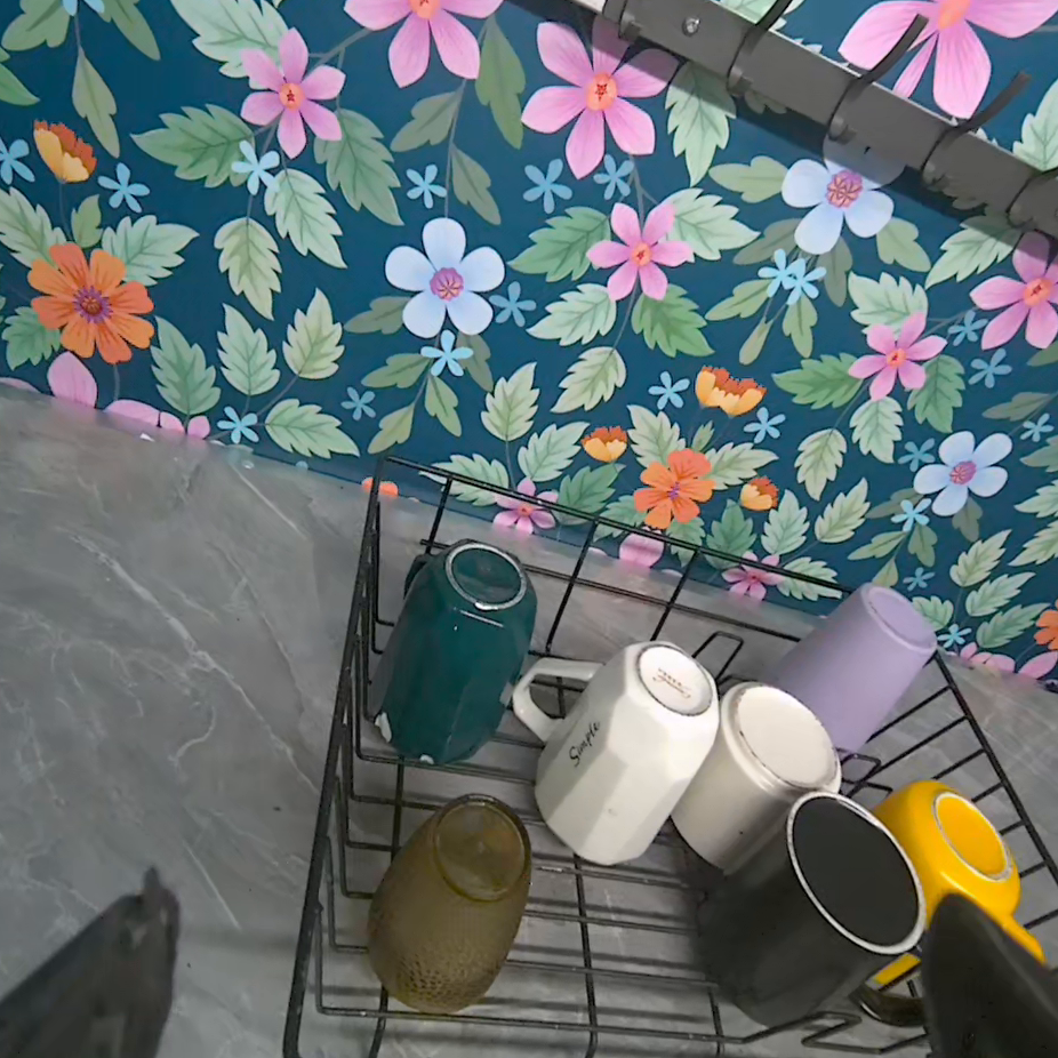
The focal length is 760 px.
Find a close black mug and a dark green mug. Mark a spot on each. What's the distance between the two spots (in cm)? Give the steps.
Close black mug: pixel (810, 915), depth ≈ 37.4 cm
Dark green mug: pixel (459, 644), depth ≈ 41.3 cm
Gap across the image ≈ 21.2 cm
Depth gap = 41.3 − 37.4 = 3.9 cm
Distance = √(gap across the image² + depth gap²) = √(21.2² + 3.9²) = 21.6 cm
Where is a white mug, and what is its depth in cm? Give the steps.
Pixel: (634, 735)
Edge pixels: (608, 661), (638, 855)
Size in pixels = √((638 − 608)² + (855 − 661)²) = 196 px
True size ≈ 11.2 cm
Depth = focal length × true size / size in pixels = 760 × 11.2 / 196 = 43.4 cm
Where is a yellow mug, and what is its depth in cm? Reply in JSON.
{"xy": [947, 834], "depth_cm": 43.6}
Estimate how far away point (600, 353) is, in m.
0.626
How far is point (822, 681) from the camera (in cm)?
53.7
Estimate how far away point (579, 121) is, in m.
0.525
